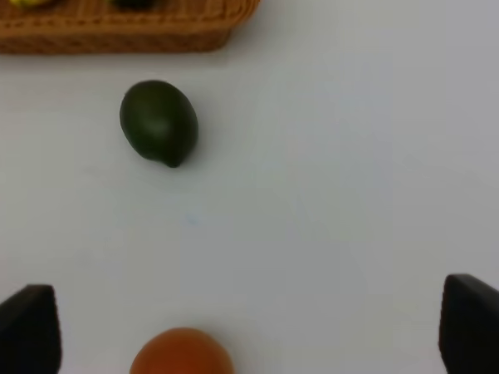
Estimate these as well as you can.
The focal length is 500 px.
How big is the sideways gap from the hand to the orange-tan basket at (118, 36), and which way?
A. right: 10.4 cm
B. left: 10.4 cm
B
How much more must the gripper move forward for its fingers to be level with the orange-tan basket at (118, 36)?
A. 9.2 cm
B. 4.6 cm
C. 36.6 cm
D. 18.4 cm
C
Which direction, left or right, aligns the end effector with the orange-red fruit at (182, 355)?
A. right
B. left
B
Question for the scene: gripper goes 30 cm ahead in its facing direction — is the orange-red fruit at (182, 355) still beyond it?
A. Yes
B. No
B
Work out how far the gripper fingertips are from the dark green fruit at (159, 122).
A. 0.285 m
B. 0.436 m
A
